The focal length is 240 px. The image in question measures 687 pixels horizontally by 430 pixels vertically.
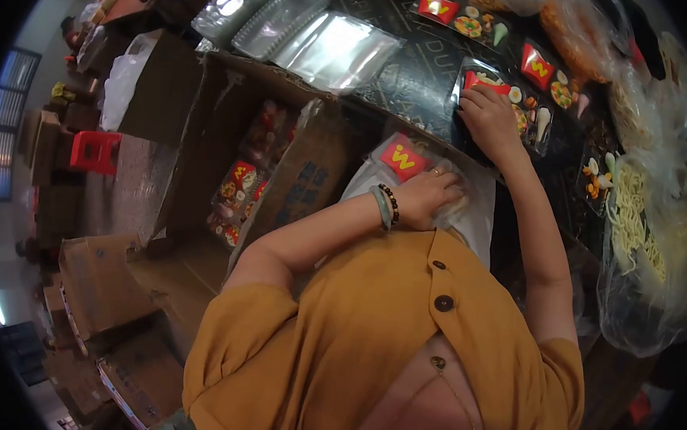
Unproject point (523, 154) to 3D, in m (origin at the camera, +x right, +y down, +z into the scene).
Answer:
(0.250, -0.082, 0.262)

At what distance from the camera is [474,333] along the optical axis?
18.0 cm

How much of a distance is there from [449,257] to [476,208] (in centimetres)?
15.7

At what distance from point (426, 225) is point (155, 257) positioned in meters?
0.70

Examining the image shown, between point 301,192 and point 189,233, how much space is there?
0.51 m

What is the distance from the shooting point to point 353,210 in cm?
32.6

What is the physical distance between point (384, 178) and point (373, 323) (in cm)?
29.9

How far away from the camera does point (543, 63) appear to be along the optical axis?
273 millimetres

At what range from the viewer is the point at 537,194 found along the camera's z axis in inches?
10.30

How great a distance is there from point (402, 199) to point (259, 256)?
214mm

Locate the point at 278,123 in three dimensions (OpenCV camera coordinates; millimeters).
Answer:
(-210, -292, 723)

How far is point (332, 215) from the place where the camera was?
32.2 cm

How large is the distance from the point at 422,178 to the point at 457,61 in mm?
230

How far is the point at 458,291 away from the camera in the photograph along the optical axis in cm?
23.5

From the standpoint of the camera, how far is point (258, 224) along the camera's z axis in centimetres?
39.7

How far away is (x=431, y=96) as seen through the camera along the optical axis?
0.35 meters

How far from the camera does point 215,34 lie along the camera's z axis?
1.170ft

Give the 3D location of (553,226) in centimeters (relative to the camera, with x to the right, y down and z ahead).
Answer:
(30.5, 2.0, 25.4)
